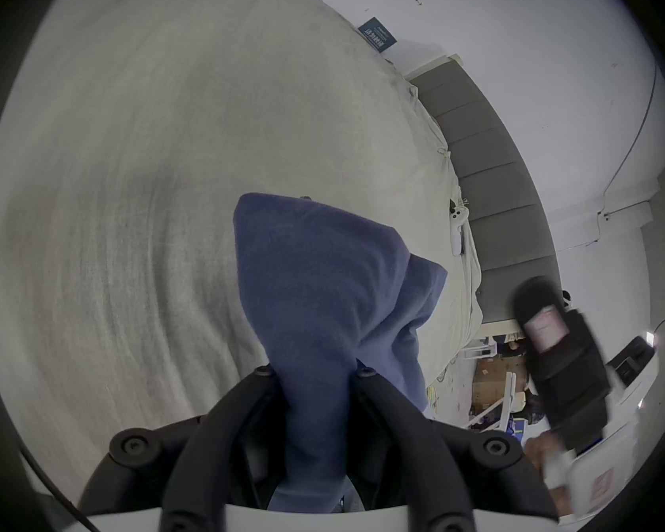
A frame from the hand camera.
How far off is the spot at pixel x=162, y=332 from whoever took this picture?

about 89 mm

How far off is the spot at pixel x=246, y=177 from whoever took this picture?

about 141 mm

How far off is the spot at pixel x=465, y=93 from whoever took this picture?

about 626 mm

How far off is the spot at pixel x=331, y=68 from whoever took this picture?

about 267 mm

